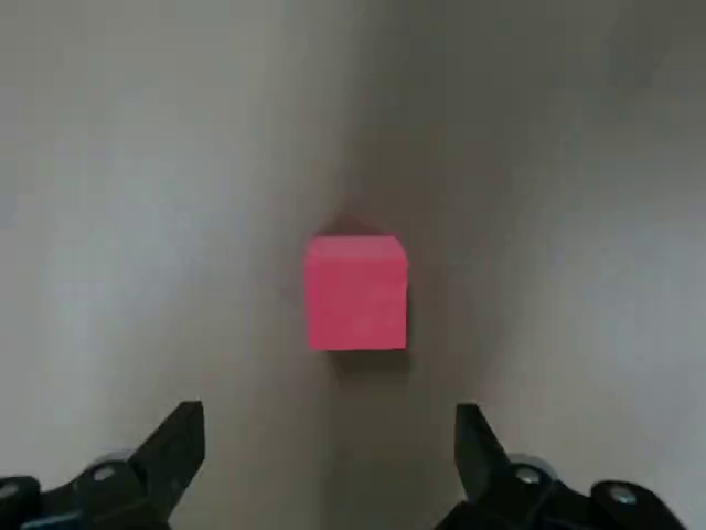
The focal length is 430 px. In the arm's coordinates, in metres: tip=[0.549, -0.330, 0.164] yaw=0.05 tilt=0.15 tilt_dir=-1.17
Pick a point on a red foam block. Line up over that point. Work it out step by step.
Red foam block: pixel (355, 293)
Where the gripper would land: (334, 311)
Offset right in the picture ~ 0.013 m
Offset up in the picture ~ 0.011 m
Picture right, in the arm's axes = (cos(yaw), sin(yaw)) = (cos(0.05), sin(0.05)) = (0.999, 0.050)
Picture up, in the arm's axes = (-sin(yaw), cos(yaw)) = (-0.050, 0.999)
Move = offset right * picture right + offset up * picture up = 0.013 * (0.999, 0.050) + 0.011 * (-0.050, 0.999) = (0.012, 0.012) m
Target = tip + move = (0.549, -0.330) + (0.012, 0.012) = (0.561, -0.318) m
Distance to move = sqrt(0.012**2 + 0.012**2) = 0.017 m
Lined up to begin with (within 0.02 m)? 0.017 < 0.02, so yes
